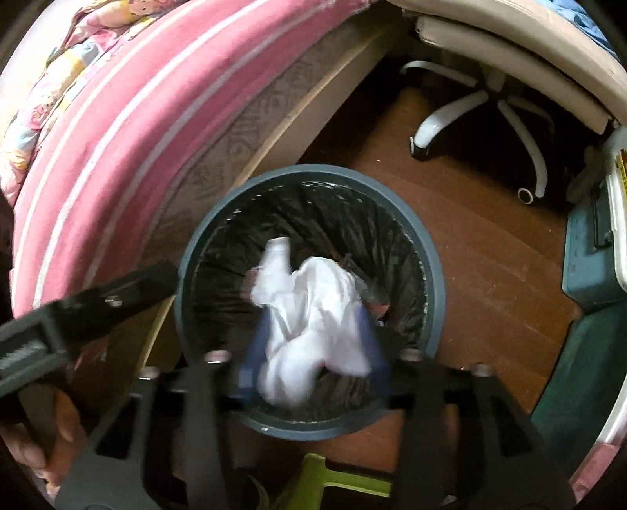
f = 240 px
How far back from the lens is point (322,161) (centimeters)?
60
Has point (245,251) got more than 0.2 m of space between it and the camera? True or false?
True
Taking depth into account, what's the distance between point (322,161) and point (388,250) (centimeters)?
42
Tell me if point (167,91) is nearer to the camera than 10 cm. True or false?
False
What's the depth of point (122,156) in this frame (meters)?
0.17
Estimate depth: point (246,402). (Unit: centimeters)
7
